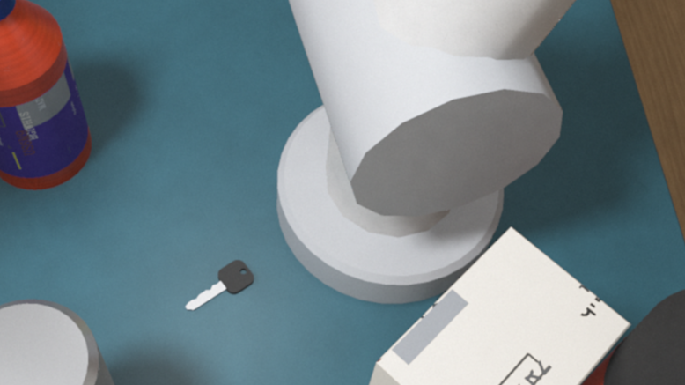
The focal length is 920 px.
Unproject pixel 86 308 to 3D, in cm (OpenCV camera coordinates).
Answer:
(-15.1, 6.9, 54.0)

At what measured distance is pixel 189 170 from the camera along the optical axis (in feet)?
1.945

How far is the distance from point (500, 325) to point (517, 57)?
123mm

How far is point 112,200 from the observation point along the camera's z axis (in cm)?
57.7

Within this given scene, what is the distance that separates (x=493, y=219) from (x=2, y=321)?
0.938ft

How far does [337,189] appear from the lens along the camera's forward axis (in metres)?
0.533

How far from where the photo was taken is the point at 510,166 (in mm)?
462

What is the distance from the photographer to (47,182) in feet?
1.877

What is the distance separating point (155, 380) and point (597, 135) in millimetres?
336

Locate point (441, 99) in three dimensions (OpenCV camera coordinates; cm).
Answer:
(4.2, -4.0, 39.4)

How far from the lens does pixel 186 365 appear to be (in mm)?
527

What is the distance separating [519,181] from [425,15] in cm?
23.7

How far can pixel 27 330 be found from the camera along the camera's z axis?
1.323 ft

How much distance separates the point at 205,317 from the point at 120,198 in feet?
0.324

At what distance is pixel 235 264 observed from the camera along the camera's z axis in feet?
1.830

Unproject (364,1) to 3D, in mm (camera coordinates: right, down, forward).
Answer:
(10, -89, 428)

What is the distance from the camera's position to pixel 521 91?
402mm
